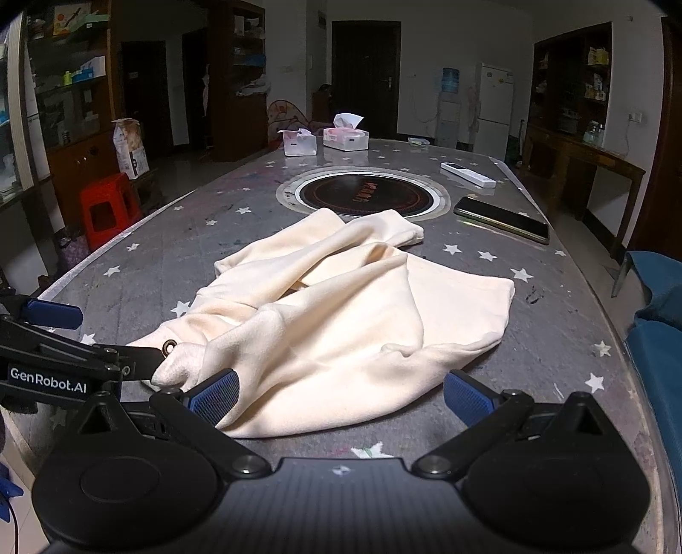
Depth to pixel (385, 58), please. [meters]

About 3.696m.

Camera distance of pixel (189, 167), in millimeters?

About 3359mm.

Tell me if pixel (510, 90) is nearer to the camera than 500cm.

Yes.

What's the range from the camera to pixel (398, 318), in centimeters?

About 23.8cm.

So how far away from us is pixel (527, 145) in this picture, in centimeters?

About 211.8cm.

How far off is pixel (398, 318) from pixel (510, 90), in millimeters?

About 4659mm.

